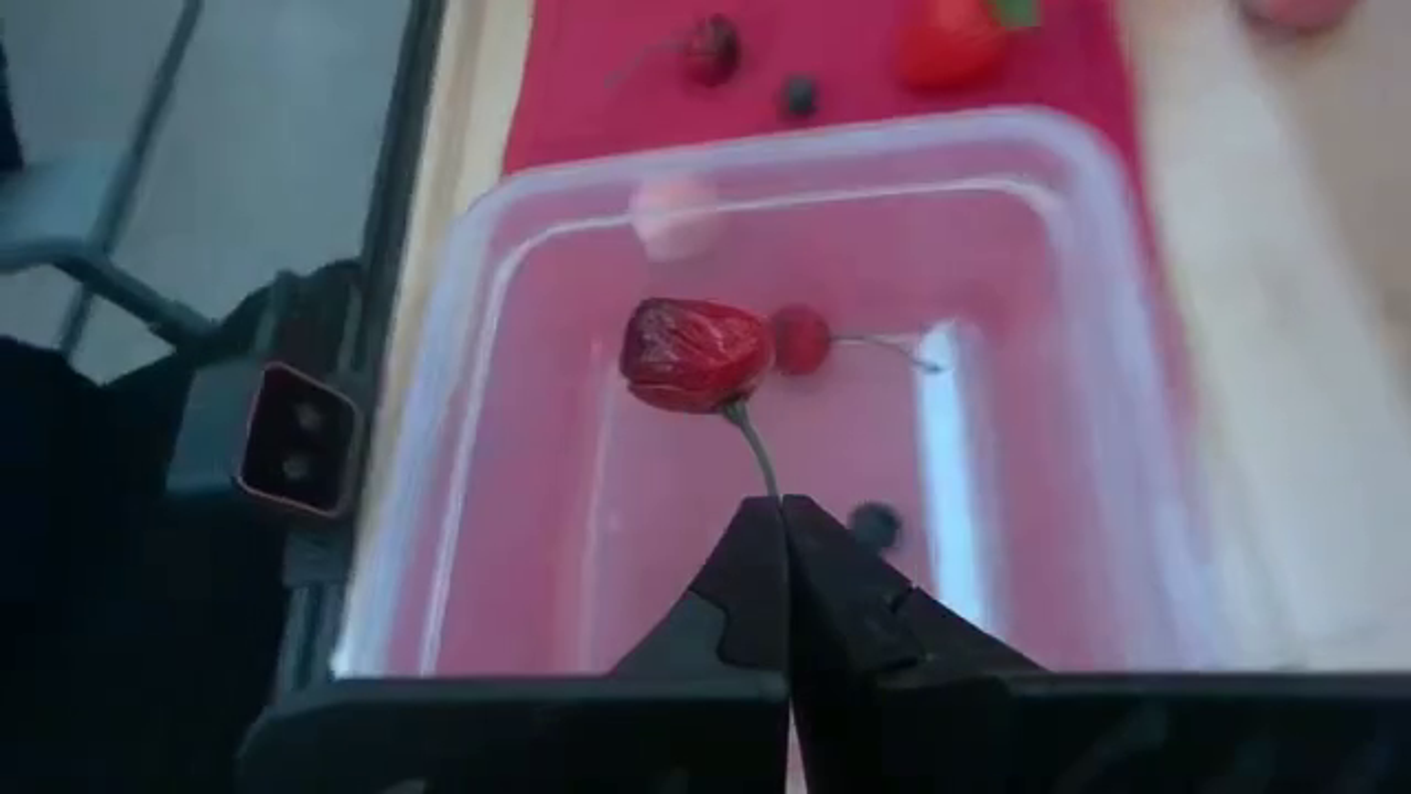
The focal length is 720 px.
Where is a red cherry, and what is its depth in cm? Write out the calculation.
Position in the image: (803, 338)
Edges: (802, 305), (802, 373)
Apparent size = 373 - 305 = 68 px
Physical size ~ 2.2 cm
Distance from the camera = focal length * physical size / apparent size = 720 * 2.2 / 68 = 23.3 cm
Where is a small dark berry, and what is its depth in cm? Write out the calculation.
Position in the image: (878, 526)
Edges: (857, 507), (895, 544)
Apparent size = sqrt((895 - 857)**2 + (544 - 507)**2) = 53 px
Physical size ~ 1.4 cm
Distance from the camera = focal length * physical size / apparent size = 720 * 1.4 / 53 = 19.0 cm
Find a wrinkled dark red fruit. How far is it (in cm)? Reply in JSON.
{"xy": [695, 351], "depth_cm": 11.4}
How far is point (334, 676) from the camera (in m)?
0.23
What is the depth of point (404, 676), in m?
0.18
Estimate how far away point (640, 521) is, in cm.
22.5
